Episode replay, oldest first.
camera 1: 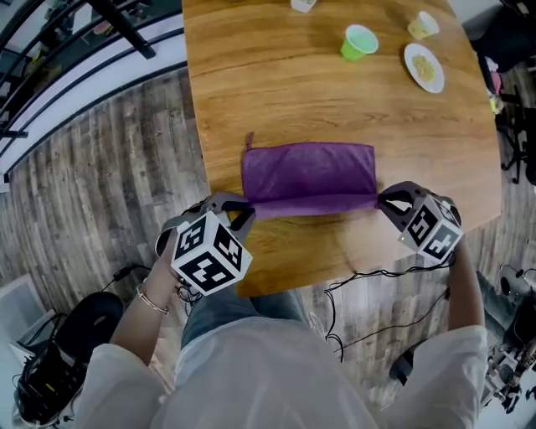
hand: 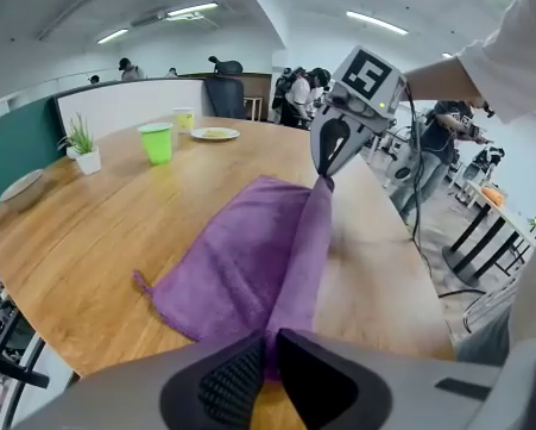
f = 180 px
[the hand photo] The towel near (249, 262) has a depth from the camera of 17.8 centimeters.
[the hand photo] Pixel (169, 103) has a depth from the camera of 90.9 centimeters.
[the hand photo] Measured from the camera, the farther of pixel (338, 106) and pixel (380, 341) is pixel (338, 106).
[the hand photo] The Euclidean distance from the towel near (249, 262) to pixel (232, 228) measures 5.8 centimeters.
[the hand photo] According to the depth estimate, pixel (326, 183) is 28.6 centimeters from the camera.
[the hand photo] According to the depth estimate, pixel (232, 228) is 21.8 centimeters from the camera.
